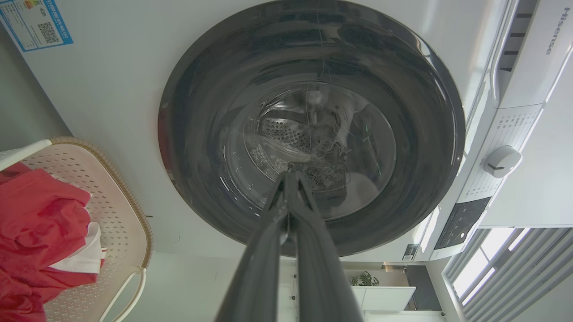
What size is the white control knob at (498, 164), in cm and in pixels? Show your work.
Actual size ≈ 5.2 cm
Edge pixels: (490, 173), (514, 149)
Size in pixels = √((514 − 490)² + (173 − 149)²) = 34 px
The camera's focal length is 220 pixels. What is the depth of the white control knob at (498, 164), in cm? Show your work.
Depth = focal length × actual size / size in pixels = 220 × 5.2 / 34 = 33.6 cm
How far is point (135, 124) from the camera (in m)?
0.37
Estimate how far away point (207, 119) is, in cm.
34.2
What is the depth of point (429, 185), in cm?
35.1
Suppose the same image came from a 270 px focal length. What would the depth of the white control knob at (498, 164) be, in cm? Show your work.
Depth = focal length × actual size / size in pixels = 270 × 5.2 / 34 = 41.3 cm
